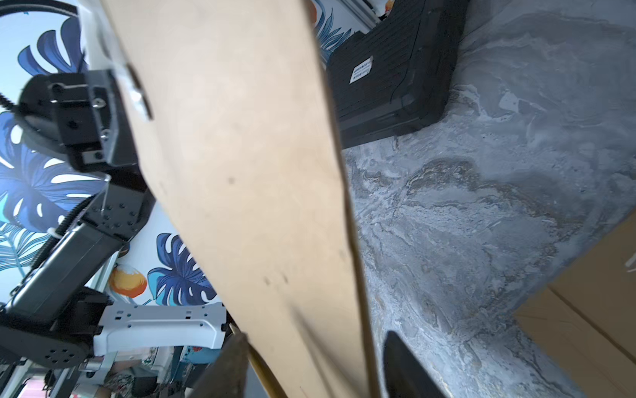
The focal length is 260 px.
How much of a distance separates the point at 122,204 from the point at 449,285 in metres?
0.41

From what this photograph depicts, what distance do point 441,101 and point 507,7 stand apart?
164 mm

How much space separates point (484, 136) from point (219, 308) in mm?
517

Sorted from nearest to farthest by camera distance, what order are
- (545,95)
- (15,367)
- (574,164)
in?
(574,164) → (545,95) → (15,367)

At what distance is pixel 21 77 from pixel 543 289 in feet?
2.99

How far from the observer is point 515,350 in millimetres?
254

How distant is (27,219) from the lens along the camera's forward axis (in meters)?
0.57

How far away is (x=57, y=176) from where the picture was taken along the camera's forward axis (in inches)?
22.55

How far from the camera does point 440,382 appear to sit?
29.7cm

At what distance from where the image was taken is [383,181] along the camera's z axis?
48.9cm

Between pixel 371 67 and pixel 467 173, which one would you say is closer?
pixel 467 173

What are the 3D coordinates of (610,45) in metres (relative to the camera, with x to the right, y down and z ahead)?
(0.311, -0.152, 0.277)

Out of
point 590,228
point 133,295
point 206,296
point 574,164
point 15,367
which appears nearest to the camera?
point 590,228

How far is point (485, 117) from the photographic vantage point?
1.196 feet

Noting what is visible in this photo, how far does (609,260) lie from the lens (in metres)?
0.22

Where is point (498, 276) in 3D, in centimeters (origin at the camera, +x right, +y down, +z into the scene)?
(20.1, 8.1, 28.6)

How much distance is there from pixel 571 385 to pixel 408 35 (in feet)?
1.56

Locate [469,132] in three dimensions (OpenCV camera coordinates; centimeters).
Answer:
(22.2, -9.1, 37.7)

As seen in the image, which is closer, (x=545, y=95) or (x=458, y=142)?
(x=545, y=95)

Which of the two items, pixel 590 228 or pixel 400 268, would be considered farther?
pixel 400 268

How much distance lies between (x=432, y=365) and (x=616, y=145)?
0.931ft

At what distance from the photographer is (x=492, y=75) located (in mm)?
378

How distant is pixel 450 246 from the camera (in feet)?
1.12
